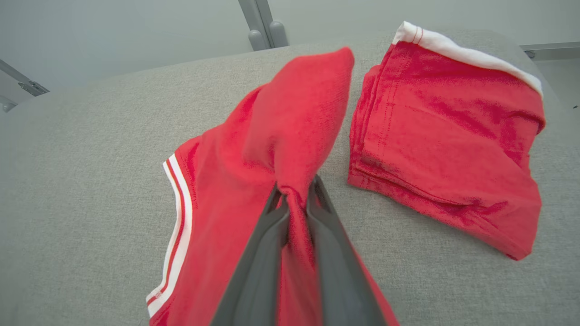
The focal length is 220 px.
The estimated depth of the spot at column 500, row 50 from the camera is 0.262 metres.
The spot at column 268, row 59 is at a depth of 0.337 metres.
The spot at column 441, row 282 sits 0.168 metres from the camera.
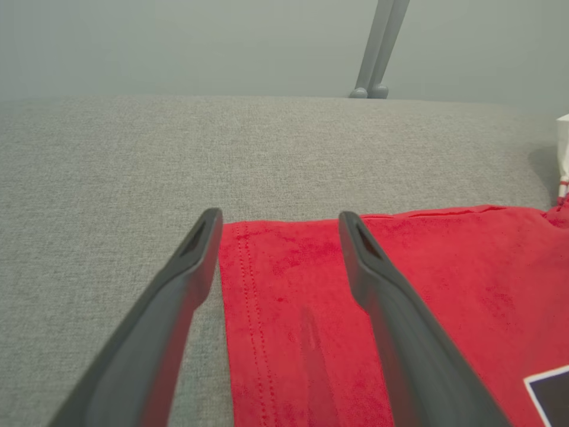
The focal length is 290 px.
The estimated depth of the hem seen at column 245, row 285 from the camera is 0.152 metres.
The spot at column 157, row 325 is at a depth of 0.063 metres.
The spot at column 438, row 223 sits 0.192 metres from the camera.
